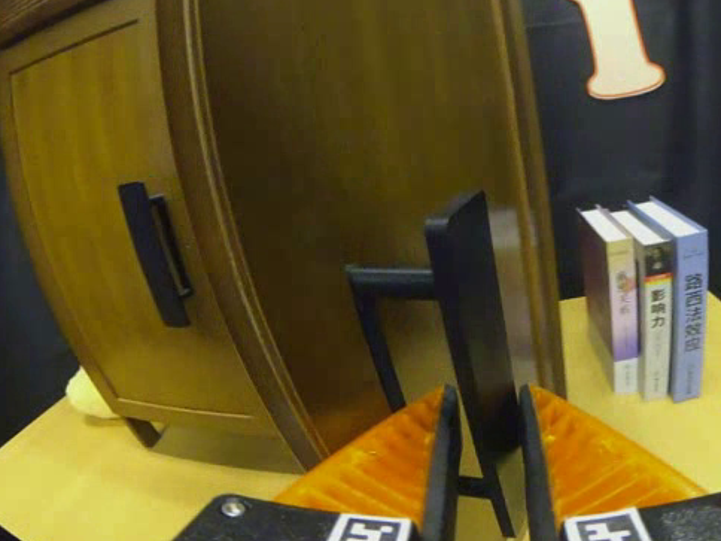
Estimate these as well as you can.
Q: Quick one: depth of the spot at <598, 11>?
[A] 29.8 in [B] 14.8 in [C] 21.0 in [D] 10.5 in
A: [A] 29.8 in
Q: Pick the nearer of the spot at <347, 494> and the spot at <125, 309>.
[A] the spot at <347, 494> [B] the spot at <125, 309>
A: [A] the spot at <347, 494>
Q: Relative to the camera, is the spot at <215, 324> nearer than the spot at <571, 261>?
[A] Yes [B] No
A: [A] Yes
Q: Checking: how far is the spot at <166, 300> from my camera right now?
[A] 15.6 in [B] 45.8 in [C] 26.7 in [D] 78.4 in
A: [A] 15.6 in
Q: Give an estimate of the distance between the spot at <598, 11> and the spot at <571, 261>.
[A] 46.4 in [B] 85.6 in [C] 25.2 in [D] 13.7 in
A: [C] 25.2 in
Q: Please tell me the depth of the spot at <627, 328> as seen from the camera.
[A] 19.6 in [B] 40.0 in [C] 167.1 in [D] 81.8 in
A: [A] 19.6 in
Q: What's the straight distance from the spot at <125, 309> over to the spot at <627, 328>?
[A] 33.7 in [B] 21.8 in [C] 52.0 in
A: [B] 21.8 in
